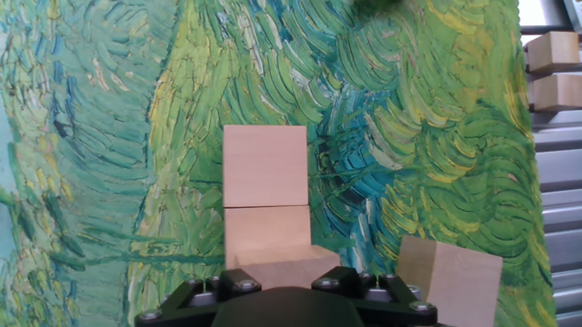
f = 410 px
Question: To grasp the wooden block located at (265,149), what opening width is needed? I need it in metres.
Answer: Approximately 0.061 m

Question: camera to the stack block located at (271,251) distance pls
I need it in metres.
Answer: Approximately 0.286 m

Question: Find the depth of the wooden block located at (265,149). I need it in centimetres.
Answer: Approximately 30.0 cm

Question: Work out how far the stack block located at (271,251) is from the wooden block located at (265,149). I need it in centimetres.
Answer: Approximately 7.3 cm

